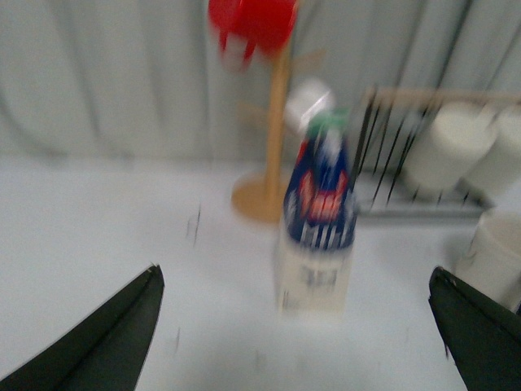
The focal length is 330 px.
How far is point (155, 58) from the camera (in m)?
0.460
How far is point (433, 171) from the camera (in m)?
0.434
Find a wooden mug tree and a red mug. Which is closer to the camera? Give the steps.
Wooden mug tree: at (277, 122), depth ~ 42.8 cm
Red mug: at (252, 19), depth ~ 31.5 cm
Depths: 31.5 < 42.8
Closer: red mug
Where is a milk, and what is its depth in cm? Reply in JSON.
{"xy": [318, 204], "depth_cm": 25.0}
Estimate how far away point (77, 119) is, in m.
0.529
